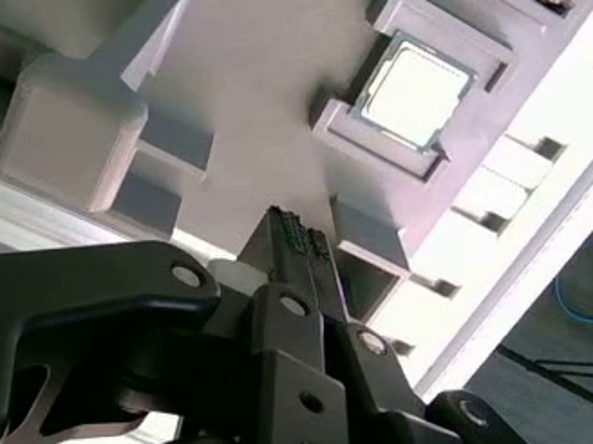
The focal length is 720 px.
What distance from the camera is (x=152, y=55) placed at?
272mm

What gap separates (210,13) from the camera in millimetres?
292

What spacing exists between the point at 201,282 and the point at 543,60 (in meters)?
0.234

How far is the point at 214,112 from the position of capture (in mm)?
308

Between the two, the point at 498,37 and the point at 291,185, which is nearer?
the point at 498,37

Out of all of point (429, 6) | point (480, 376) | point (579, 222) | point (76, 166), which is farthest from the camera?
point (480, 376)

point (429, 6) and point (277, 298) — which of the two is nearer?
point (277, 298)

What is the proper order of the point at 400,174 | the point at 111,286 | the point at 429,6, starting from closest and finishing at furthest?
the point at 111,286 < the point at 429,6 < the point at 400,174

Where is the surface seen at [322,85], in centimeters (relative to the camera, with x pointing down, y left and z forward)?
(-5.6, -1.0, 30.5)

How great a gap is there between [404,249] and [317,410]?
25.2 cm

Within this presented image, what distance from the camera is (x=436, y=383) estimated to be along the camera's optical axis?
381 mm

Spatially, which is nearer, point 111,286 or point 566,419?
point 111,286

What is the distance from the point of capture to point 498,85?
11.64 inches

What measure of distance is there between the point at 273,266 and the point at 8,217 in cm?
23.1

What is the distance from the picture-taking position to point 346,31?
0.973ft

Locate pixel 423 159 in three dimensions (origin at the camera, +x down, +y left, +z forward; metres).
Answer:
(-0.026, -0.053, 0.311)

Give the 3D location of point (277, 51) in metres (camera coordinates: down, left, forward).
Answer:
(-0.068, 0.008, 0.299)

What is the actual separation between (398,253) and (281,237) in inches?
6.27

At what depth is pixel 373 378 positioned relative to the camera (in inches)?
4.56

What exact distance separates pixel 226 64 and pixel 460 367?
19.7 cm

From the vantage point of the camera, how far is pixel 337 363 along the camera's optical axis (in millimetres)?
121

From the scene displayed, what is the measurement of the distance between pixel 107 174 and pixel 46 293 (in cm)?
8.1

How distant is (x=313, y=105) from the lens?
0.309 m
